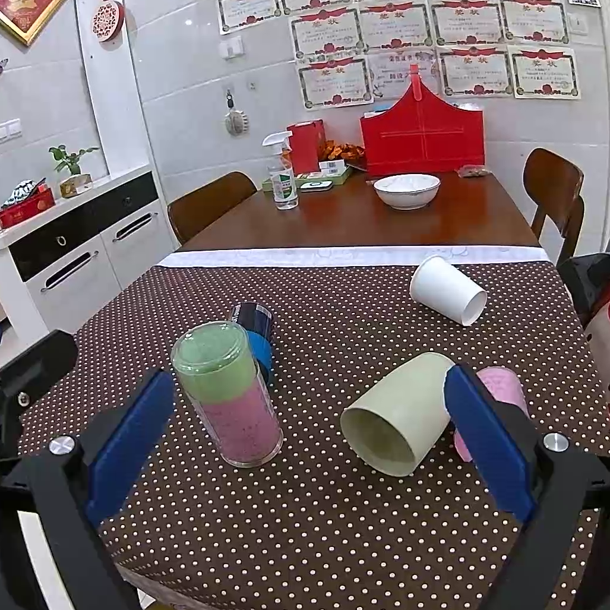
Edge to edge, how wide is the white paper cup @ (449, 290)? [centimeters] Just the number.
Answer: 6.0
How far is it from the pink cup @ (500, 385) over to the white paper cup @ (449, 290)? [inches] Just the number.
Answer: 7.1
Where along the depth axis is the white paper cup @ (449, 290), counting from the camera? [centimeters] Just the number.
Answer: 43.9
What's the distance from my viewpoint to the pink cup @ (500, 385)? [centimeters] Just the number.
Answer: 27.6
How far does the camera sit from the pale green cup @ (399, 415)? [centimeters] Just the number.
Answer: 25.8
